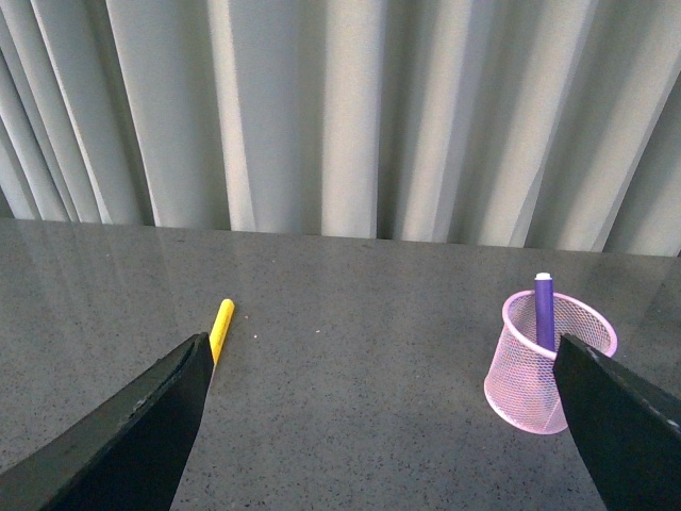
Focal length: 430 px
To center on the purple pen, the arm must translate right.
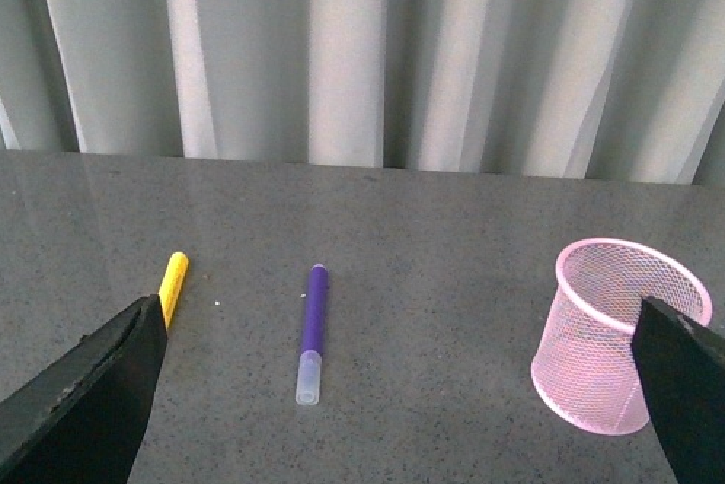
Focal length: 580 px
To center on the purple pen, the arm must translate left.
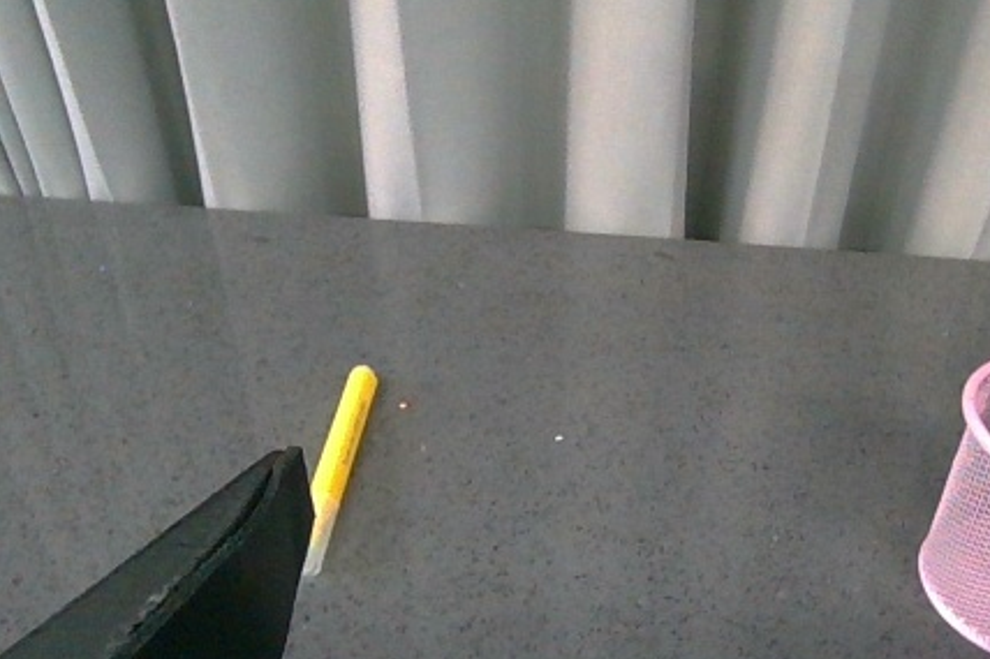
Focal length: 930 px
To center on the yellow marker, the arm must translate left.
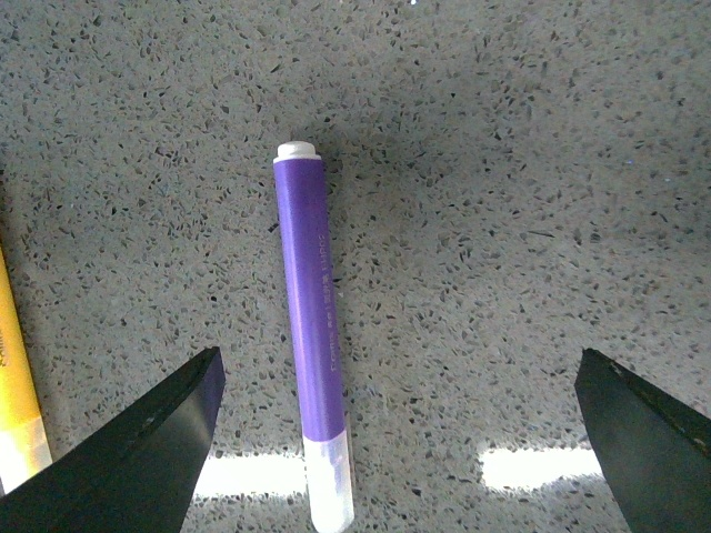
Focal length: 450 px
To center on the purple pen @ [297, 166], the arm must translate left.
